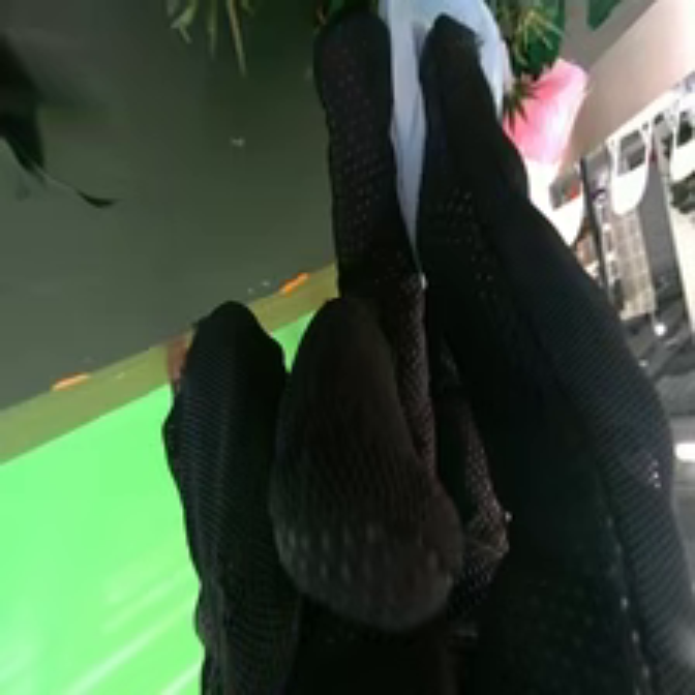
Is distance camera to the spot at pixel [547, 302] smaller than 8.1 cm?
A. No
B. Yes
B
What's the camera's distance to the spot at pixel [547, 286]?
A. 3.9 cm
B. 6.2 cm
B
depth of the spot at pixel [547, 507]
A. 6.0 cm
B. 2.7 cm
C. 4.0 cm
A
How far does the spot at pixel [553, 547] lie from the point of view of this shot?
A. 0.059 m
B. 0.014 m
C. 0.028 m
A
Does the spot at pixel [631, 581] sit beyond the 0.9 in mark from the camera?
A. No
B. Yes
B
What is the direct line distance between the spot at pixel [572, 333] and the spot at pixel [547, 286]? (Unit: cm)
0.6 cm
